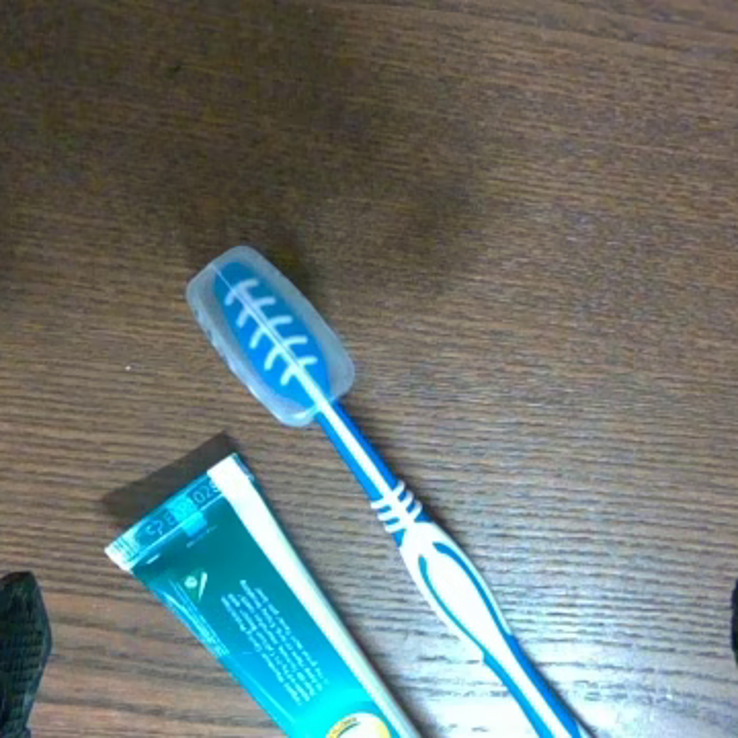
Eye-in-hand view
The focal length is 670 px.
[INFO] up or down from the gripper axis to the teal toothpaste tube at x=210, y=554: Down.
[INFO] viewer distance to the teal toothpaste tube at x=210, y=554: 14.5 centimeters.
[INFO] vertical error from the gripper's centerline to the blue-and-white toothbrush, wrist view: 2.2 centimeters up.
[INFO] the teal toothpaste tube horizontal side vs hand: Left.
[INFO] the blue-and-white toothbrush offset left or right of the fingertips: 1.7 centimeters to the left.
